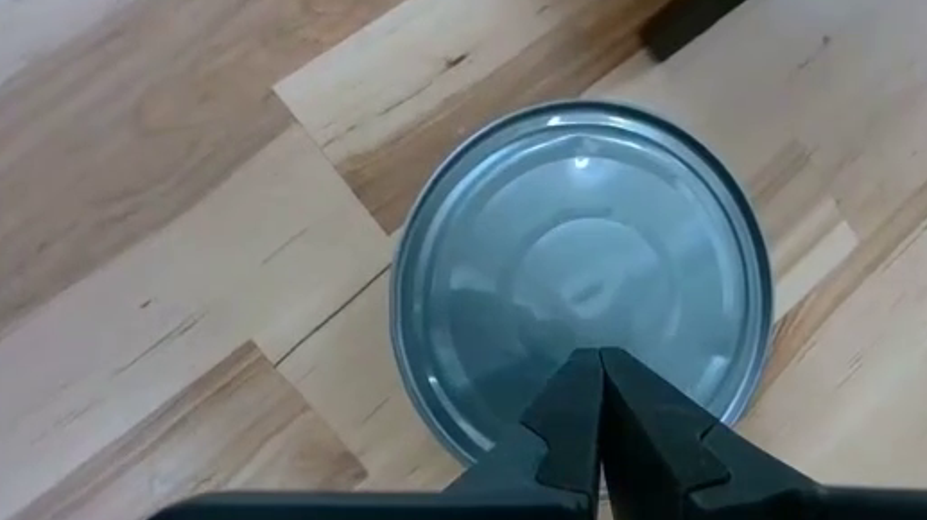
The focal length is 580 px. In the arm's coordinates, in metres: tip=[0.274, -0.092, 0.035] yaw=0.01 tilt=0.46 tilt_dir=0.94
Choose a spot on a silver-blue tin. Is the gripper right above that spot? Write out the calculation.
Silver-blue tin: pixel (580, 289)
Going straight down, the gripper lands at: (541, 351)
Offset right in the picture: about 0.003 m
Offset up in the picture: about 0.017 m
Picture right, in the arm's axes = (cos(yaw), sin(yaw)) = (cos(0.01), sin(0.01)) = (1.000, 0.010)
Picture up, in the arm's axes = (-sin(yaw), cos(yaw)) = (-0.010, 1.000)
Move = offset right * picture right + offset up * picture up = 0.003 * (1.000, 0.010) + 0.017 * (-0.010, 1.000) = (0.003, 0.017) m
Target = tip + move = (0.274, -0.092) + (0.003, 0.017) = (0.277, -0.075) m
Length of the move = sqrt(0.003^2 + 0.017^2) = 0.017 m
Lined up (within 0.02 m)? 0.017 < 0.02, so yes
